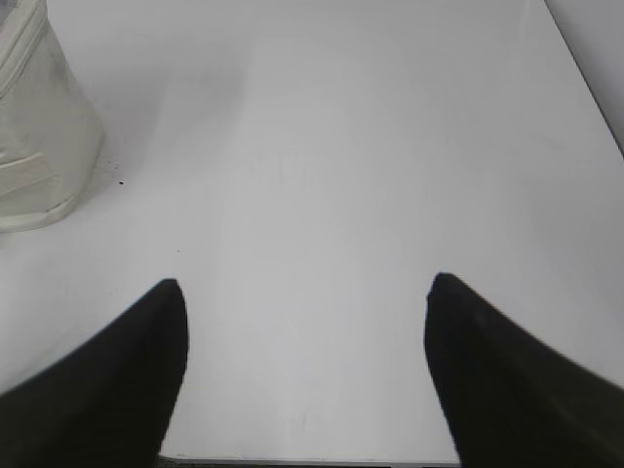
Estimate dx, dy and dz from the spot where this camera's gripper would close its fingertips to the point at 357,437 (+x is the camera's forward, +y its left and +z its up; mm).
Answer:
(180, -28, -113)

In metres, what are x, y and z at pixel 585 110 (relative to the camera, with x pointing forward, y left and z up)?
(0.476, -0.268, 0.104)

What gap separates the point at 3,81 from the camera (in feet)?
0.950

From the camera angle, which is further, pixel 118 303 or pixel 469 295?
pixel 118 303

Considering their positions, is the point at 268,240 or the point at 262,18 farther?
the point at 262,18

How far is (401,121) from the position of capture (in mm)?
470

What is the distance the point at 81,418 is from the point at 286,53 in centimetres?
51.4

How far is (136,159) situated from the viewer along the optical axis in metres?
0.444

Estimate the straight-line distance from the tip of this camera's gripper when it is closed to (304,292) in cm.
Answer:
24.2

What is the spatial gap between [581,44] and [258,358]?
0.505m

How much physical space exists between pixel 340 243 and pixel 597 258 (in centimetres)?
20.0

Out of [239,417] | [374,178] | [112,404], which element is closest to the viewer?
[112,404]

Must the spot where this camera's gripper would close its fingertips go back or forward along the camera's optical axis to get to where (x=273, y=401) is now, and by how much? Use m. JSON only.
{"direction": "forward", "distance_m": 0.194}

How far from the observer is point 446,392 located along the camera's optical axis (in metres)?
0.109

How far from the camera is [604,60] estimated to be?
0.521m

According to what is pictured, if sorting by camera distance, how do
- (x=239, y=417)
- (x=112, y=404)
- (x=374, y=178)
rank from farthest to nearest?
1. (x=374, y=178)
2. (x=239, y=417)
3. (x=112, y=404)

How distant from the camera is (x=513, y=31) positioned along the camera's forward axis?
0.555m

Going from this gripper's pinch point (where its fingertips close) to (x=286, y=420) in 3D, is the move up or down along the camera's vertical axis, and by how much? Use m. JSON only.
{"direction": "down", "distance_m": 0.105}

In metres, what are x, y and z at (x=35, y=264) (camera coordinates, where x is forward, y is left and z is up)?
(0.379, 0.218, -0.038)

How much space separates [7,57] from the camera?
0.965 ft

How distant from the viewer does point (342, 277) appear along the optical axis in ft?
1.208

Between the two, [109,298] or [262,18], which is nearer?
[109,298]

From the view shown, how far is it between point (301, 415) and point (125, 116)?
1.101 ft

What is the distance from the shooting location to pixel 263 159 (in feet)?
1.452

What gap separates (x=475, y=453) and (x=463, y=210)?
0.329m

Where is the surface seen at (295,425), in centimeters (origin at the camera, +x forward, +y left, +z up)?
(30.6, 1.1, -13.3)

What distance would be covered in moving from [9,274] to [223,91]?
259 mm
